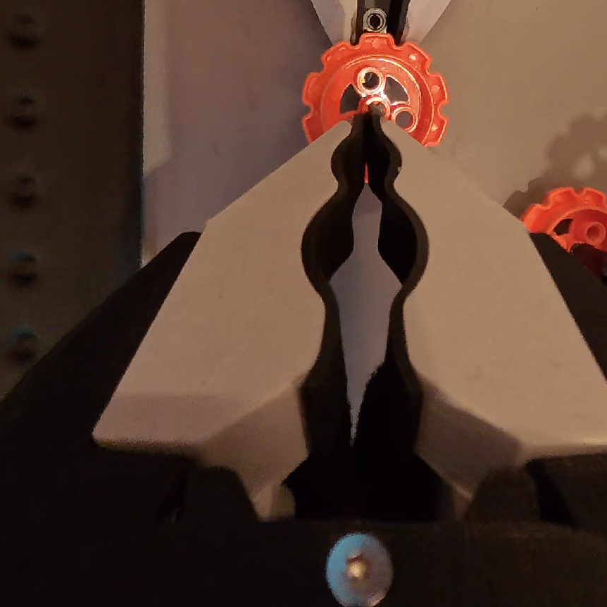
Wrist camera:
By my estimate, the wheel seen at (374,93) is 6 inches from the camera.
When the point at (122,558) and the point at (283,260) are compared by camera distance, the farther is the point at (283,260).
The estimated depth of the point at (233,404) from the camera is 3 inches.
